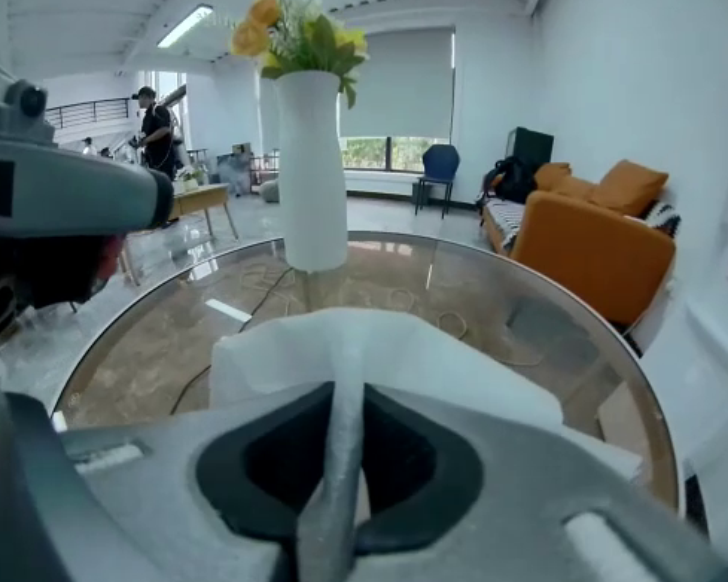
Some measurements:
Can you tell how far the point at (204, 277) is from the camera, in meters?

0.296 m.

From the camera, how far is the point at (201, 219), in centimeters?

220.3 cm.

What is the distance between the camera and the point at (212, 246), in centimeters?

151.9 cm.

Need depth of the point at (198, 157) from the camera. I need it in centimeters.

362.6 cm.

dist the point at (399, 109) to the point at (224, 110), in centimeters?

348.0 cm.

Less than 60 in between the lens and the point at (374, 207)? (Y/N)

N.

